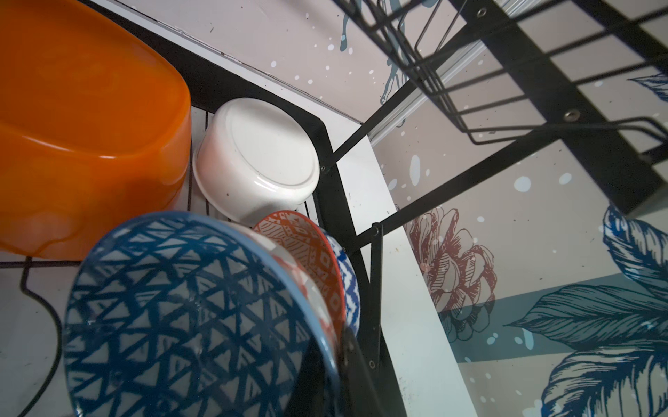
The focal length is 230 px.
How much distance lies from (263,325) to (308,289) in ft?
0.218

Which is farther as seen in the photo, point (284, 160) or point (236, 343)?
point (284, 160)

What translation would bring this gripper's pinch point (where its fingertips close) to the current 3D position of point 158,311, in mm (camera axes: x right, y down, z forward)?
(-87, 0, 24)

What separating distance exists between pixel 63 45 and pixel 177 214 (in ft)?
0.326

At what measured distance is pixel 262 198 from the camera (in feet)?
0.597

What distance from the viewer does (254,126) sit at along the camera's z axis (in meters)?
0.199

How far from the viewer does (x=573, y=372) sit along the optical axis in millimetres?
337

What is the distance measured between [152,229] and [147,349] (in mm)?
67

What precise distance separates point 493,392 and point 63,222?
582mm

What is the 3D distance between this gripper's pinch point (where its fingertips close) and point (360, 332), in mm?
138

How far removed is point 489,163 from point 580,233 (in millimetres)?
318

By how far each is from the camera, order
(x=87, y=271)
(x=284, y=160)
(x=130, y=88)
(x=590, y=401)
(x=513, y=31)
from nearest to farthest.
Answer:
(x=87, y=271) < (x=130, y=88) < (x=513, y=31) < (x=284, y=160) < (x=590, y=401)

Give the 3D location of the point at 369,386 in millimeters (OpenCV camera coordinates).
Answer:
(10, 47, 65)

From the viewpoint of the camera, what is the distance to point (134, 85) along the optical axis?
0.118 metres

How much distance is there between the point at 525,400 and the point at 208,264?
522mm

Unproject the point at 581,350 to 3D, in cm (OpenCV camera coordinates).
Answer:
(35.2, 19.4, 33.2)

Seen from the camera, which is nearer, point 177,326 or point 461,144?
point 177,326

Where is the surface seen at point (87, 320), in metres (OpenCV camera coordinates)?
(-0.102, 0.045, 0.098)

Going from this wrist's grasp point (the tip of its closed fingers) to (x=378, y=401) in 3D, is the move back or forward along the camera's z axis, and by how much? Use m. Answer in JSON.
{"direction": "back", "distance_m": 0.034}

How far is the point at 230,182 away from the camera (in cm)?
17.7

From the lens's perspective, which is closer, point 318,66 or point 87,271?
point 87,271

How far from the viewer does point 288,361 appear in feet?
0.391

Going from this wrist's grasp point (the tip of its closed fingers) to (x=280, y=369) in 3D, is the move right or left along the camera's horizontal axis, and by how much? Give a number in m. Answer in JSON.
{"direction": "left", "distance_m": 0.026}

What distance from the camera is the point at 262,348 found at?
0.412 ft

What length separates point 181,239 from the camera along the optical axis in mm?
103

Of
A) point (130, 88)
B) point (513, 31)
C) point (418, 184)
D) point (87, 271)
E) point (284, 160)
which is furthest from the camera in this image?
point (418, 184)

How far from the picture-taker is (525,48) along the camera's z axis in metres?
0.141
